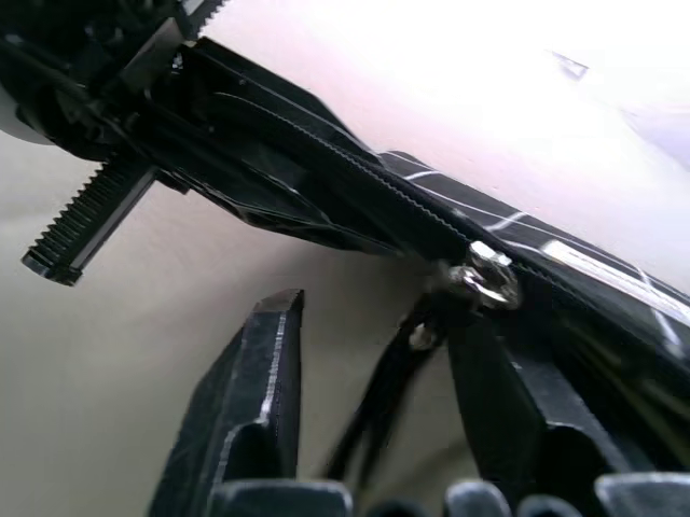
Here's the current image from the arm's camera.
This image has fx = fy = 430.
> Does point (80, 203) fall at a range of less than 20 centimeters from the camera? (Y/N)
Y
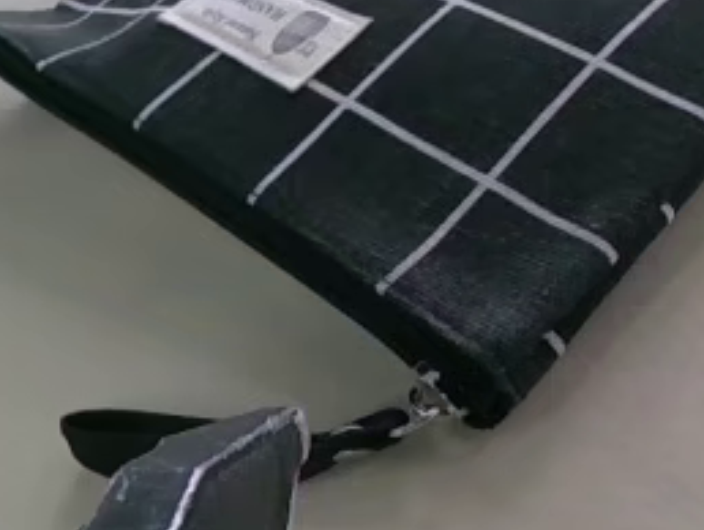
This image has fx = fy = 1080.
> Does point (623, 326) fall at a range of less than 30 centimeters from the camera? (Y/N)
Y
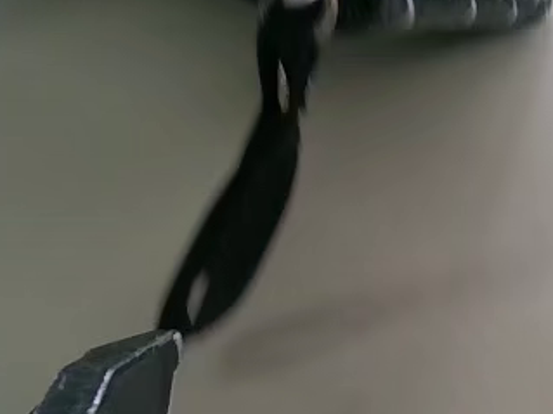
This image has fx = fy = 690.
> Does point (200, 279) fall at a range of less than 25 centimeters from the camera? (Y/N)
Y
